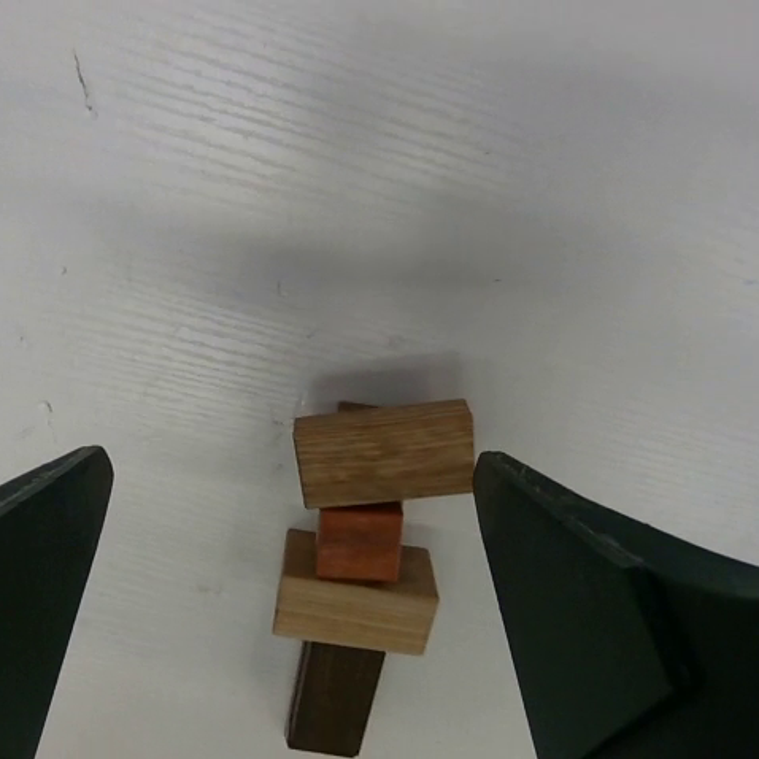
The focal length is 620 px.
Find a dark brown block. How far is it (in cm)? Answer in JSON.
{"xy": [337, 697], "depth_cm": 24.8}
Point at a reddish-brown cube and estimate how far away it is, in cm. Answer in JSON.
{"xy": [359, 543], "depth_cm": 22.0}
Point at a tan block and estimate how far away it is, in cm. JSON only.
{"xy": [385, 454], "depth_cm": 20.6}
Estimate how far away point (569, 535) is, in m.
0.10
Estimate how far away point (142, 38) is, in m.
0.19
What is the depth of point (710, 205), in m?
0.20
